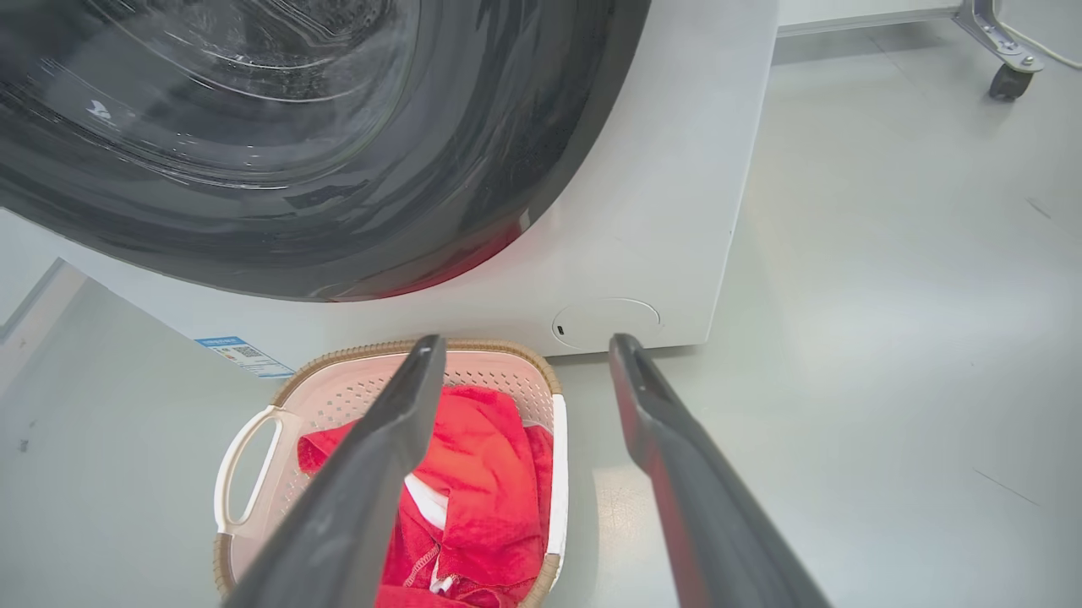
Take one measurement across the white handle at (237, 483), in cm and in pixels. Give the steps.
Actual size ≈ 11.1 cm
Edge pixels: (218, 530), (269, 406)
Size in pixels = √((269 - 218)² + (530 - 406)²) = 134 px
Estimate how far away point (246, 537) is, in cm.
34.9
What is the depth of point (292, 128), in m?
0.271
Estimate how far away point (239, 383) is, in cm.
63.7
